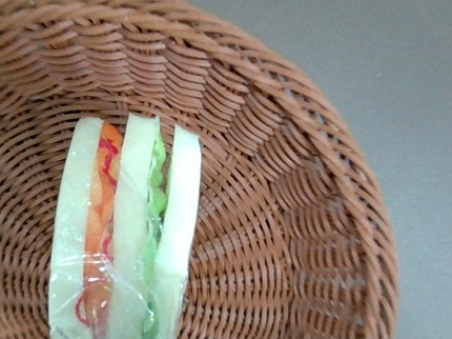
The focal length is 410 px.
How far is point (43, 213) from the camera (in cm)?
22.7
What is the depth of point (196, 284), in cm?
23.3
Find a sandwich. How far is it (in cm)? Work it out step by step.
Location: (123, 255)
Endpoints: (48, 287), (182, 304)
Size in pixels = sqrt((182 - 48)**2 + (304 - 287)**2) = 135 px
True size ~ 4.3 cm
Distance = focal length * true size / size in pixels = 410 * 4.3 / 135 = 13.1 cm
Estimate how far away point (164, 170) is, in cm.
16.3
